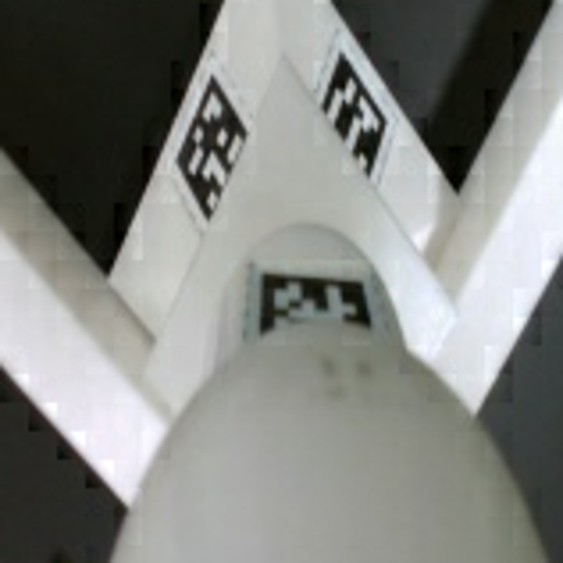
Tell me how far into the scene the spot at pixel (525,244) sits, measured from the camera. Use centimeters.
roughly 16.8 centimeters
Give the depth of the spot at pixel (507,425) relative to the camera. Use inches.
roughly 8.4 inches
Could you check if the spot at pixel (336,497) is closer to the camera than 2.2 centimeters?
no
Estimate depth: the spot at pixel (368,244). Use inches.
roughly 5.3 inches
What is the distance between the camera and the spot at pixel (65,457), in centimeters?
roughly 20.4 centimeters
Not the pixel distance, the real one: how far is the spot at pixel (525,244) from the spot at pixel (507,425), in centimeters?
roughly 6.0 centimeters
